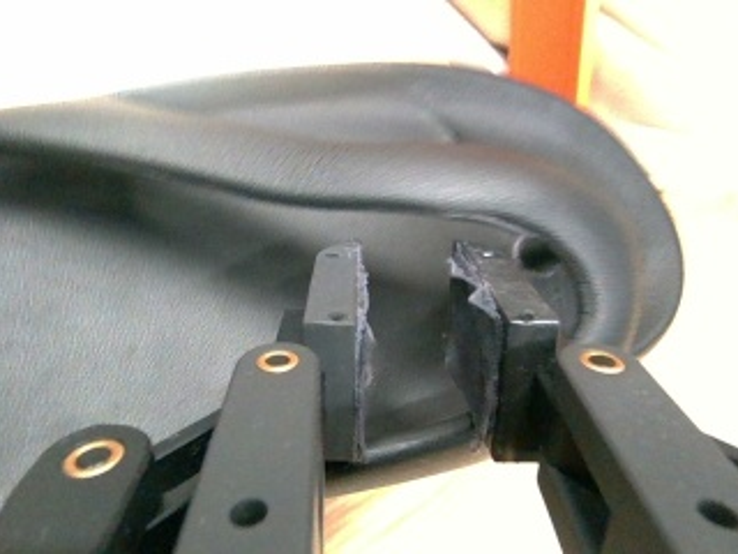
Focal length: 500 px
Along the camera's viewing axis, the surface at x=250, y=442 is 5.7 centimetres out.
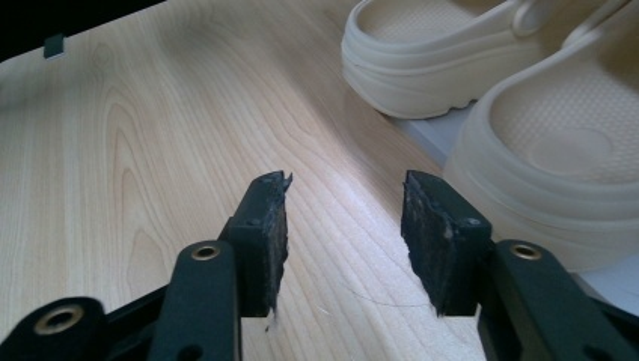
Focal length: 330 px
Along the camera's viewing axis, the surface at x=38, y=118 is 29.5 centimetres out.
